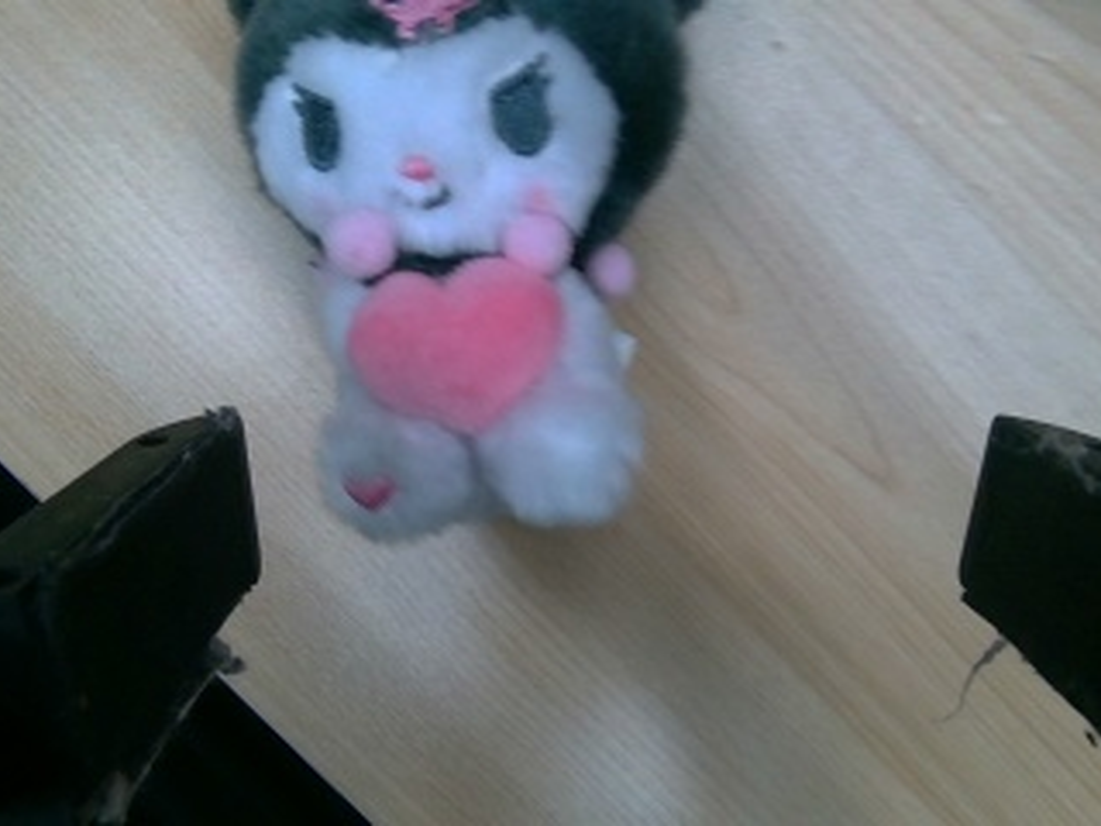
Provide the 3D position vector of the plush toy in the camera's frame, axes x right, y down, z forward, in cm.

(-1.2, -4.2, 10.9)

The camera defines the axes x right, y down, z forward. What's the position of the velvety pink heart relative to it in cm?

(-1.3, -1.1, 11.0)

